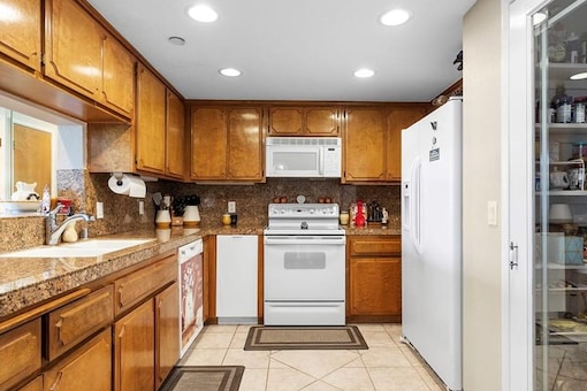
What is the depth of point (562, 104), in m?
1.41
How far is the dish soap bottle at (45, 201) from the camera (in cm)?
210.9
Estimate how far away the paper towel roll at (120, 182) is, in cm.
252.7
